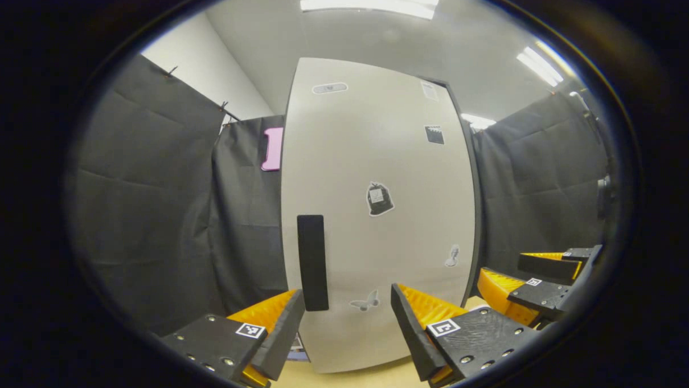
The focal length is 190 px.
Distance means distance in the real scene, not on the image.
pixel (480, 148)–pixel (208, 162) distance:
170.3 cm
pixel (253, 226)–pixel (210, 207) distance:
30.3 cm
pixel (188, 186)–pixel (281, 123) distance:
73.1 cm
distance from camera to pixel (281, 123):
106.2 cm
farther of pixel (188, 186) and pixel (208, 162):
pixel (208, 162)
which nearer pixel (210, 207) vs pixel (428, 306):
pixel (428, 306)
